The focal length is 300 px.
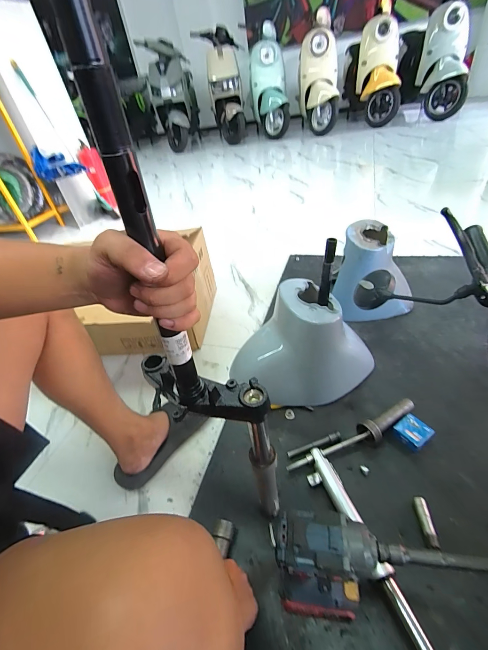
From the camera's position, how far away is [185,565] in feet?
0.706

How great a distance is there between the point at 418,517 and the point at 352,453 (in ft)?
0.525

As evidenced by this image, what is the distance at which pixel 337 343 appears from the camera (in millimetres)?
705

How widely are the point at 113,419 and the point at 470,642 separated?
69.2cm

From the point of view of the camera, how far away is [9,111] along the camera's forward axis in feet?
6.024

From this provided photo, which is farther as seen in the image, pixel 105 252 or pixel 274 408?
pixel 274 408

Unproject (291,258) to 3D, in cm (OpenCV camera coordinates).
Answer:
(21.7, -30.6, 139.7)

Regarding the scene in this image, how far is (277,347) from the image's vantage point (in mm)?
778

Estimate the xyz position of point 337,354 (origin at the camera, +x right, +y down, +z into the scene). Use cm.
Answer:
(22.3, 7.0, 72.8)

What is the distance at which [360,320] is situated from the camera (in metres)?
1.009

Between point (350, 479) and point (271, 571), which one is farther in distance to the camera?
point (350, 479)

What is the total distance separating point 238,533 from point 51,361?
0.486 meters

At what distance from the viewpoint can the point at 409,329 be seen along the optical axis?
3.153 feet

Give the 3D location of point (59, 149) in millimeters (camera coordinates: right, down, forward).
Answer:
(-1198, -1137, 1968)

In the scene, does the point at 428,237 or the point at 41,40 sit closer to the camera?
the point at 428,237

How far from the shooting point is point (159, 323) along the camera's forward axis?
11.49 inches

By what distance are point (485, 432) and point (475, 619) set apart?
0.344 m

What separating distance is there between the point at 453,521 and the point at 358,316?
588 millimetres

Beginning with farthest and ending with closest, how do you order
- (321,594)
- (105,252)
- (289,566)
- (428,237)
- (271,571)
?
(428,237) → (271,571) → (321,594) → (289,566) → (105,252)

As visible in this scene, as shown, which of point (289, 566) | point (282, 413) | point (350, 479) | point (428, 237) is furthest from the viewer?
point (428, 237)

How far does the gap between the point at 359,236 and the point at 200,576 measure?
93.1cm

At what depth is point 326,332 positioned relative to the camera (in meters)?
0.702

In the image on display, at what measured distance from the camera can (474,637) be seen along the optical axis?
449 mm
